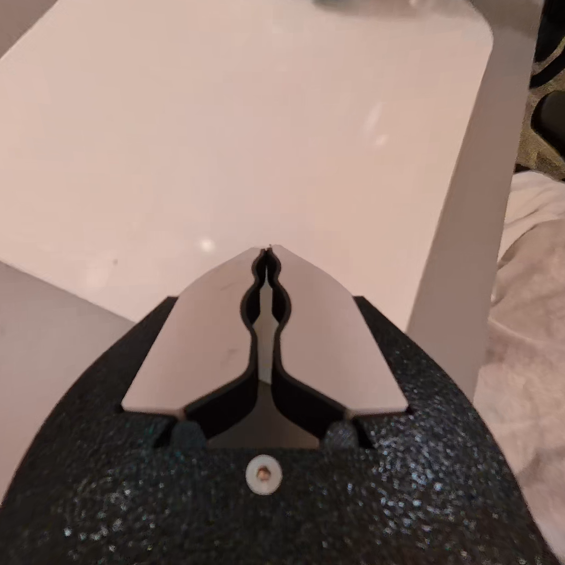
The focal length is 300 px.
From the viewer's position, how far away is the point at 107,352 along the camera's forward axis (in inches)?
2.89

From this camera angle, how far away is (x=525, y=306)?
26.0cm

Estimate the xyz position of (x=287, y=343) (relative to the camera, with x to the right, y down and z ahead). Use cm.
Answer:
(0.1, 1.6, 7.9)

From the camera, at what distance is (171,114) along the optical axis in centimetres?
14.0

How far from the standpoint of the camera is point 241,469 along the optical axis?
5.1 cm

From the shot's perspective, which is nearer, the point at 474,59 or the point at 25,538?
the point at 25,538

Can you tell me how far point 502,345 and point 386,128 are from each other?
196 millimetres

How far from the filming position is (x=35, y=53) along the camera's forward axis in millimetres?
121

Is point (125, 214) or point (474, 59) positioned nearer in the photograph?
point (125, 214)

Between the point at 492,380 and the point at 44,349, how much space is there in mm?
296

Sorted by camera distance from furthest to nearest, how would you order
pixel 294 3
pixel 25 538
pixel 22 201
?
pixel 294 3, pixel 22 201, pixel 25 538

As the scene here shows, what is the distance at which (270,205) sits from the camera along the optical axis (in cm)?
15.4

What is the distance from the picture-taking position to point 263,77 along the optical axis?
162 millimetres

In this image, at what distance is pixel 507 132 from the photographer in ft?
0.773

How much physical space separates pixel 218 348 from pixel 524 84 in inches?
13.12

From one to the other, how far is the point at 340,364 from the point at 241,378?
2.4cm

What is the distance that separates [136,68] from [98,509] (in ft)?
0.565

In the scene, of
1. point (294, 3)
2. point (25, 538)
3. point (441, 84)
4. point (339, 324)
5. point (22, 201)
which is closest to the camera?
point (25, 538)

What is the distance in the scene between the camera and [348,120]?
179 mm

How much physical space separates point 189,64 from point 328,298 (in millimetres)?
143

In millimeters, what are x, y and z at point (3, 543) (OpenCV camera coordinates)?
(-42, 40, 44)

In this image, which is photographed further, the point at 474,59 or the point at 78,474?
the point at 474,59

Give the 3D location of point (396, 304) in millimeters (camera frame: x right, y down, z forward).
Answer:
(65, 12, 176)
